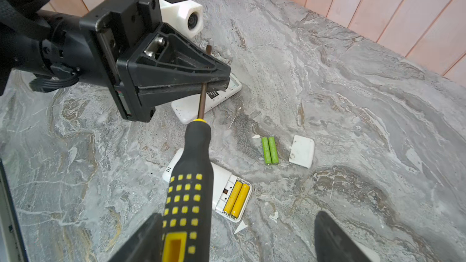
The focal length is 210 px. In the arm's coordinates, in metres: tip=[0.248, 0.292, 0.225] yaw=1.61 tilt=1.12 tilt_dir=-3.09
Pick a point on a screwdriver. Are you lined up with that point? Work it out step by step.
Screwdriver: at (189, 197)
Going straight down, the gripper lands at: (240, 255)
Gap right in the picture: about -0.020 m
Gap up in the picture: about 0.009 m
Picture right, in the arm's axes = (cos(yaw), sin(yaw)) = (cos(1.61), sin(1.61)) = (-0.039, 0.999)
Picture up, in the arm's axes = (-sin(yaw), cos(yaw)) = (-0.999, -0.039)
Move = gap right * picture right + gap up * picture up = -0.020 * (-0.039, 0.999) + 0.009 * (-0.999, -0.039) = (-0.008, -0.020) m
Target = tip + move = (0.248, 0.292) + (-0.008, -0.020) = (0.240, 0.272) m
Length of the move = sqrt((-0.008)^2 + (-0.020)^2) = 0.022 m
Lined up (within 0.02 m)? 0.022 >= 0.02, so no
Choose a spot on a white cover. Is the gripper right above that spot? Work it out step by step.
White cover: at (303, 151)
Going straight down, the gripper lands at: (240, 255)
Gap right in the picture: about 0.104 m
Gap up in the picture: about 0.129 m
Picture right, in the arm's axes = (cos(yaw), sin(yaw)) = (cos(1.61), sin(1.61)) = (-0.039, 0.999)
Picture up, in the arm's axes = (-sin(yaw), cos(yaw)) = (-0.999, -0.039)
Move = gap right * picture right + gap up * picture up = 0.104 * (-0.039, 0.999) + 0.129 * (-0.999, -0.039) = (-0.133, 0.099) m
Target = tip + move = (0.248, 0.292) + (-0.133, 0.099) = (0.115, 0.391) m
Length of the move = sqrt((-0.133)^2 + 0.099^2) = 0.166 m
Lined up (within 0.02 m)? 0.166 >= 0.02, so no
